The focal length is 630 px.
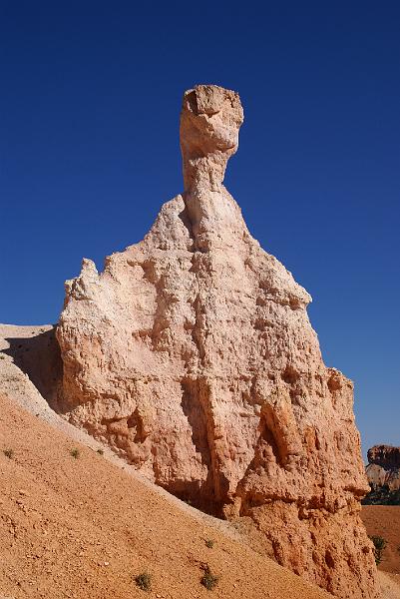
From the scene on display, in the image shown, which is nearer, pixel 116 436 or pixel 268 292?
pixel 116 436

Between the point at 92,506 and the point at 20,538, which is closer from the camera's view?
the point at 20,538

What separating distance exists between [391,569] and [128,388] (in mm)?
20326

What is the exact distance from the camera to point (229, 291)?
71.4 feet

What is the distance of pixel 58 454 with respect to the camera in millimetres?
15211

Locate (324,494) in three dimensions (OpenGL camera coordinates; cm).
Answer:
(388, -607, -1969)

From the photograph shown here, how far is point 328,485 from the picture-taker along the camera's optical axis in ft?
65.1

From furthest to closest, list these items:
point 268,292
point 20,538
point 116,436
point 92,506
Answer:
point 268,292, point 116,436, point 92,506, point 20,538

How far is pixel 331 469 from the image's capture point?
66.1 ft

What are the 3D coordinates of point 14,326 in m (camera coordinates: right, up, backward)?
(-7.51, -1.11, -25.59)

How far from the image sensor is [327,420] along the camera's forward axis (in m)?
21.0

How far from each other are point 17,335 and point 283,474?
1119cm

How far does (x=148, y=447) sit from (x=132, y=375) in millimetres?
2190

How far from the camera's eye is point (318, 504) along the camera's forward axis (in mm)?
19672

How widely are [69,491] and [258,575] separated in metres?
5.11

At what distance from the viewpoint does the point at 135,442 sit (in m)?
18.8

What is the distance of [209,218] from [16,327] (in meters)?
9.14

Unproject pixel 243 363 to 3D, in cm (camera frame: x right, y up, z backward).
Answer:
(144, -212, -2080)

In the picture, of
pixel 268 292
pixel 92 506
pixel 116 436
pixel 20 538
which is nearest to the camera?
pixel 20 538

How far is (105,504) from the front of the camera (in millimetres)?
14188

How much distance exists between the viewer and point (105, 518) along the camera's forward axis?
13.7 metres

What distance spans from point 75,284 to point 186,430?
573 centimetres
